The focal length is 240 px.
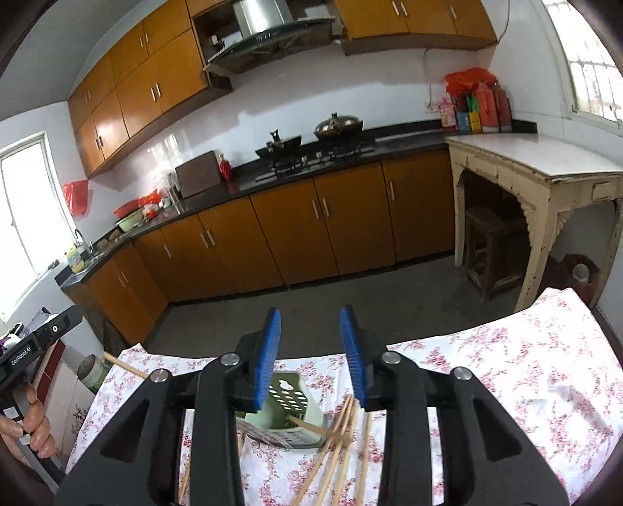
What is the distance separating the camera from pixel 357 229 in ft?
4.605

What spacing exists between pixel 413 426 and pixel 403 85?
196.0cm

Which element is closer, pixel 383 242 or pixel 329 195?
pixel 329 195

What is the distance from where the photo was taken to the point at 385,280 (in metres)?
1.480

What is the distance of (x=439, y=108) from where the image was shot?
55.21 inches

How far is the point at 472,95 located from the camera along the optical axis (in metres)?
1.138

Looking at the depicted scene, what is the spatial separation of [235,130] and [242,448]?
1.942 m

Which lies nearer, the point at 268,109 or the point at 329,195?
the point at 329,195

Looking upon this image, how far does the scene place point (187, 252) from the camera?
1567 mm

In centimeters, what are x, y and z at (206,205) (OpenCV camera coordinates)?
(-65.6, -29.5, 138.6)

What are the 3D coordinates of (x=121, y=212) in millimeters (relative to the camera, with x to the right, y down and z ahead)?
(-1775, -379, 1703)

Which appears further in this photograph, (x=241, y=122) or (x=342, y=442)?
(x=241, y=122)

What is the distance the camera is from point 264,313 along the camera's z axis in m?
1.541

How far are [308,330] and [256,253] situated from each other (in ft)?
1.948

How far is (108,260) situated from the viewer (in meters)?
1.307

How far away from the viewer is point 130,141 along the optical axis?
1.381 meters

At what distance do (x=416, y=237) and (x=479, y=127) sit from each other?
0.979 metres
